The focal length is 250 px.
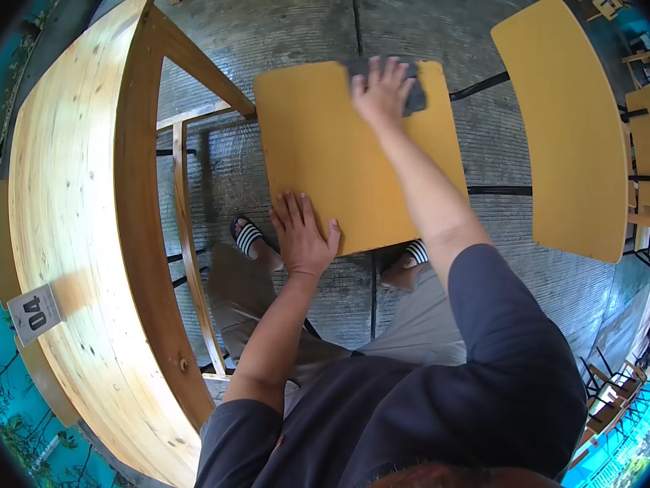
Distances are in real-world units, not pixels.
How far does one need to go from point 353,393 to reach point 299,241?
0.964 ft

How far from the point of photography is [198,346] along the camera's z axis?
3.914 feet

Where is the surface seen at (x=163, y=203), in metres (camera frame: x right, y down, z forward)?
(-0.705, -0.172, 0.910)

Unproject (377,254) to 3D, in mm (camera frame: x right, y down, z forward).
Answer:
(204, 39, 965)

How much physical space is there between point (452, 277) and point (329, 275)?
0.73 metres

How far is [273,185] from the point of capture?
0.50 metres

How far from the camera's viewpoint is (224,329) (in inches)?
17.78

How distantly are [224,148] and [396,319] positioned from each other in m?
0.86

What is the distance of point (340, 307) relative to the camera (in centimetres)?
101.5

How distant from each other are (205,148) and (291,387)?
0.92 meters

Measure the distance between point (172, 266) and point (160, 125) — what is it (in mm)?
608

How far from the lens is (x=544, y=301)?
95.9 centimetres

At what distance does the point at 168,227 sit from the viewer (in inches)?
37.56

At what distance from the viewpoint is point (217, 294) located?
455 mm

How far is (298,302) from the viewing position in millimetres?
423

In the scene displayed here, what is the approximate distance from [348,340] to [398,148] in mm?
871

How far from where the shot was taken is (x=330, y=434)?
0.20 metres

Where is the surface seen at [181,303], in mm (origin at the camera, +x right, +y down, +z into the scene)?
(-679, 280, 1020)
